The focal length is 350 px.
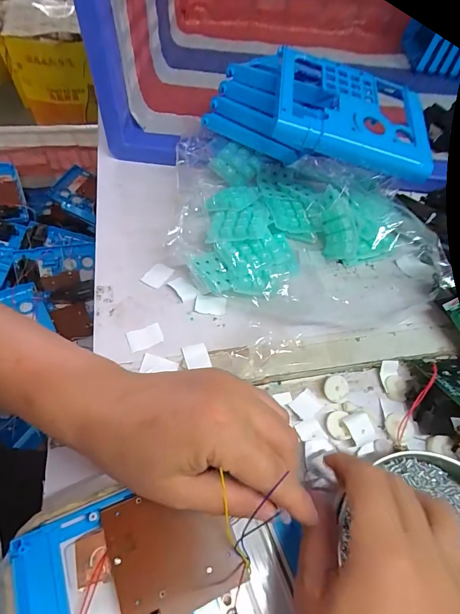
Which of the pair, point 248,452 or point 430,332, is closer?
point 248,452

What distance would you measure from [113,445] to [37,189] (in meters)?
1.034

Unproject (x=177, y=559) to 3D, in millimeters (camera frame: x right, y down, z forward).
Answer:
(-31, 151, 209)

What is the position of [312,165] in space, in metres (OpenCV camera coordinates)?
(0.087, -0.149, 0.369)

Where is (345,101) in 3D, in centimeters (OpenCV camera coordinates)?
(11.7, -20.9, 35.6)

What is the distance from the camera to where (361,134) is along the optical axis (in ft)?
1.109

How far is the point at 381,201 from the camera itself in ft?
1.206

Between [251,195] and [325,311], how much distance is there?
150 millimetres

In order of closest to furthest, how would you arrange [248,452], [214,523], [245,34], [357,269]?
[248,452] < [214,523] < [357,269] < [245,34]

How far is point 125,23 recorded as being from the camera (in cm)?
39.2

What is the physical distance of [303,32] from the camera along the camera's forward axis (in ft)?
2.138

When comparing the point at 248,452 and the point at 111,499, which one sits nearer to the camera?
the point at 248,452

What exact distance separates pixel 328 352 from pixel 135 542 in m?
0.208

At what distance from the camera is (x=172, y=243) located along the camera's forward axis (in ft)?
1.054

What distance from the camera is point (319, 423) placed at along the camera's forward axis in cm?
29.7

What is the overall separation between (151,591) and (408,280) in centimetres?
35.2

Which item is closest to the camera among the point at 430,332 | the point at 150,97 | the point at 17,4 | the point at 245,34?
the point at 430,332

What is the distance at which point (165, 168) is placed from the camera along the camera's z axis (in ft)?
1.448

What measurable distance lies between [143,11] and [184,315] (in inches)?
15.16

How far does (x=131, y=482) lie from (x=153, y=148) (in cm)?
38.8

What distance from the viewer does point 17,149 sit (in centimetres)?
89.4

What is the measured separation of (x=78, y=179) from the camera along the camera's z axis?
0.938m

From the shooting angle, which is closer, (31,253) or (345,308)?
(345,308)
